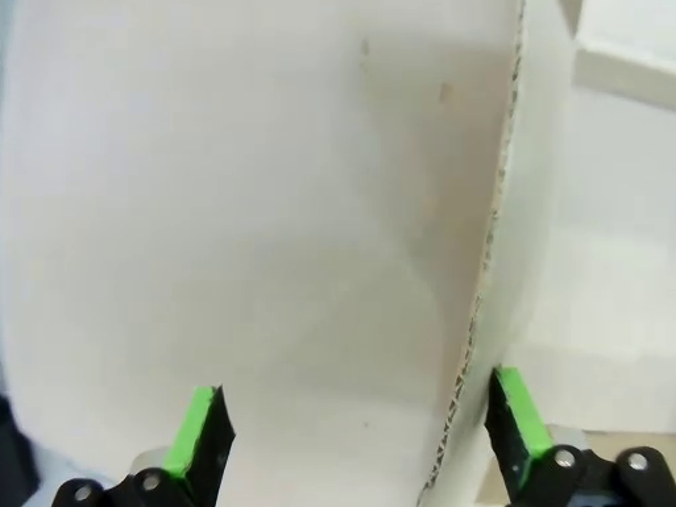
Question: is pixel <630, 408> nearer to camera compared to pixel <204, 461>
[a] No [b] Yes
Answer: a

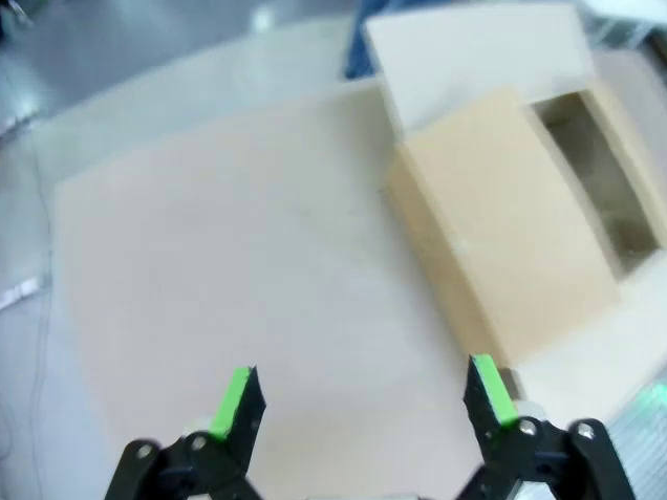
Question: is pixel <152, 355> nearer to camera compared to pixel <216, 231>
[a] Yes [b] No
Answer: a

